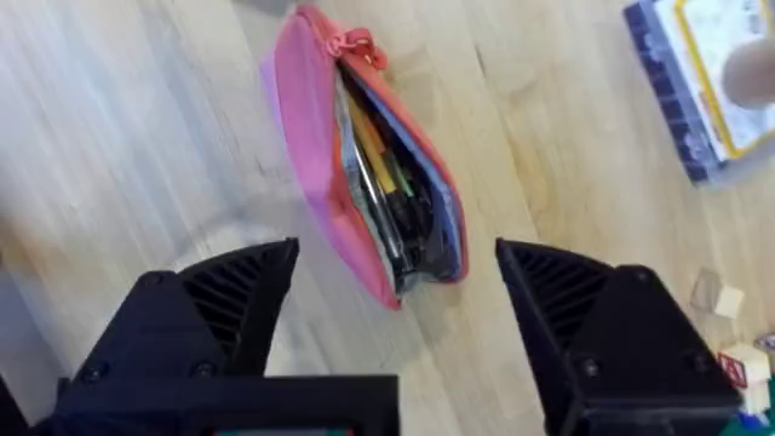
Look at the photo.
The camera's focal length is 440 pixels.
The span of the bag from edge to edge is 89 millimeters.
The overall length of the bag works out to 222 millimeters.
